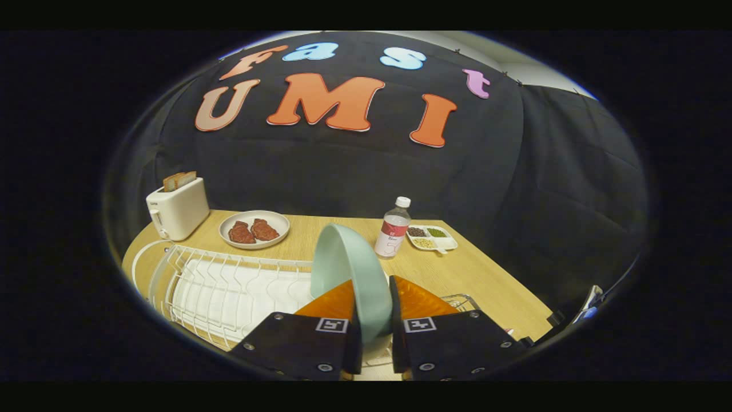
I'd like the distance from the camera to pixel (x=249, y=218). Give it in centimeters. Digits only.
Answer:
46.9
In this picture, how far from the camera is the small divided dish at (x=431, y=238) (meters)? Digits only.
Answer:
0.539
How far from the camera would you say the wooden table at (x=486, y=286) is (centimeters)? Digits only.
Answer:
35.6
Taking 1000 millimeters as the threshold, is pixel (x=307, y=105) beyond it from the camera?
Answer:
No.
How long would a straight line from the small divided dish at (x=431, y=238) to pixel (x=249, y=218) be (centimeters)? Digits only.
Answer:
54.9
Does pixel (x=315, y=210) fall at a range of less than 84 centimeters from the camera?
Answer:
Yes.
